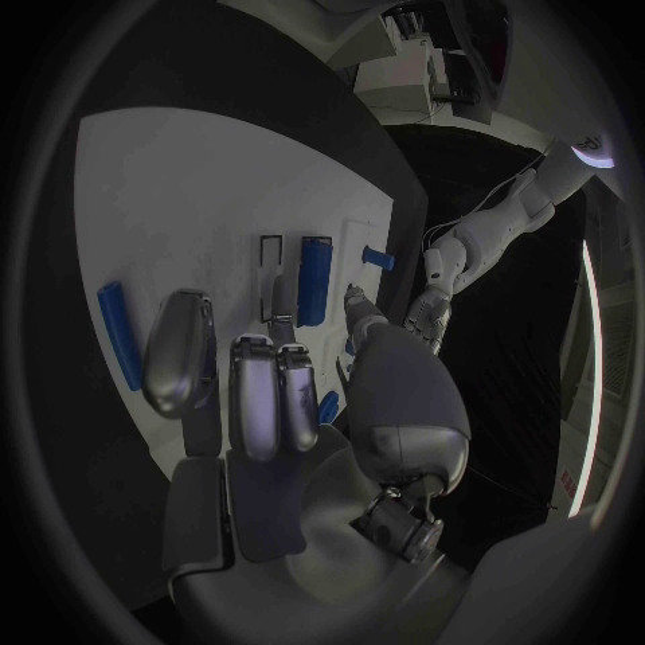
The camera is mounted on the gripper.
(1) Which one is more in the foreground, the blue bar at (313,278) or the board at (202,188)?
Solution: the board
